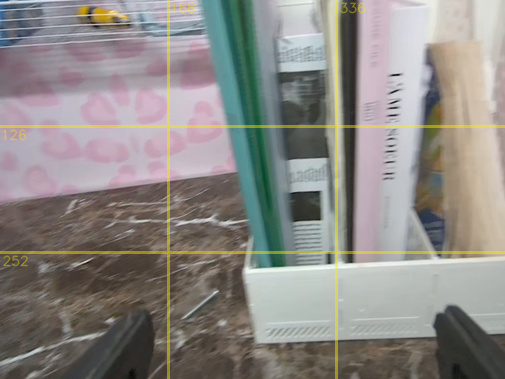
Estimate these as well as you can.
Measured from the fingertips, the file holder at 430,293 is 9.2 inches away.
